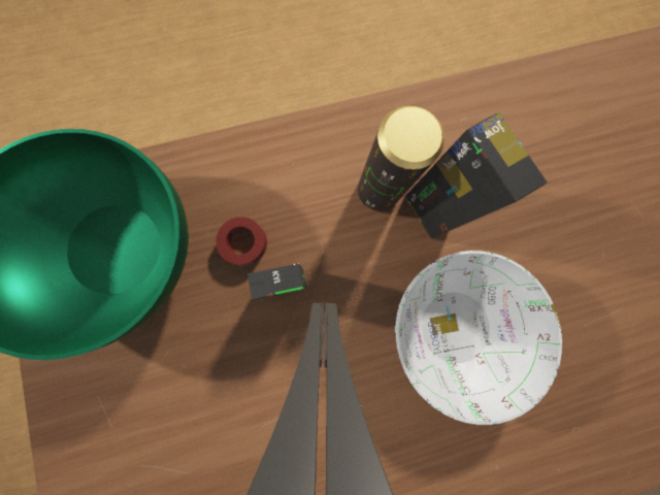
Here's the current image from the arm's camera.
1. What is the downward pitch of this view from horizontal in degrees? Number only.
82
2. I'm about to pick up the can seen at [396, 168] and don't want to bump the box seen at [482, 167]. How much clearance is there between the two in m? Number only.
0.006
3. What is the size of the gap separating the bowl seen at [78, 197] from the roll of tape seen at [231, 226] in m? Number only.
0.030
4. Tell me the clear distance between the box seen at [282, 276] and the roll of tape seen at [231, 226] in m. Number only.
0.019
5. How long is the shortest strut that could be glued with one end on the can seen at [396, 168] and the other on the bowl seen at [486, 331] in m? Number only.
0.075
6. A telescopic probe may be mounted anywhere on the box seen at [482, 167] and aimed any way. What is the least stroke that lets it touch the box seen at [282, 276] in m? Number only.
0.151
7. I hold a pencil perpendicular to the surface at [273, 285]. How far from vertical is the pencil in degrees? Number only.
0
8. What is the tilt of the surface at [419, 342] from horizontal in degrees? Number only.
38
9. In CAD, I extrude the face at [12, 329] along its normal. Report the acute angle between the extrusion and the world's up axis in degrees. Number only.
74
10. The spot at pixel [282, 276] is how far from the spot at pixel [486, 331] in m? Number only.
0.247
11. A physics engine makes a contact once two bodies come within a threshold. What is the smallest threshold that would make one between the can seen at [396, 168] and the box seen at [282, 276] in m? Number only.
0.105
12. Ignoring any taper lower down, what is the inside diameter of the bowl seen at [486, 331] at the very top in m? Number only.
0.161
